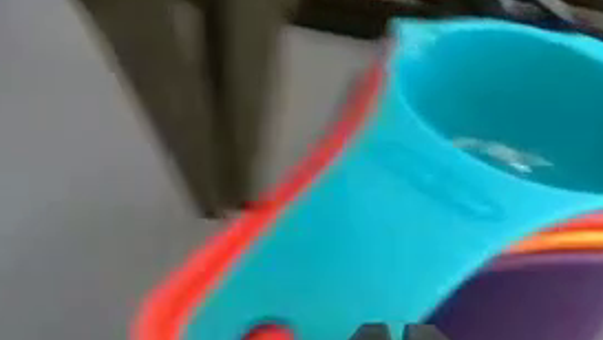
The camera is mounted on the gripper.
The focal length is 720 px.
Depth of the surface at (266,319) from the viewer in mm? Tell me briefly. Looks like 118mm.
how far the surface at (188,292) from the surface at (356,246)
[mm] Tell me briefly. Straight line: 31mm.
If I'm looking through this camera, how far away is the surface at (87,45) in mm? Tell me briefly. Maybe 272mm.
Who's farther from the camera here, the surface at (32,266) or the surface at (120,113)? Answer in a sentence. The surface at (120,113) sits farther back.
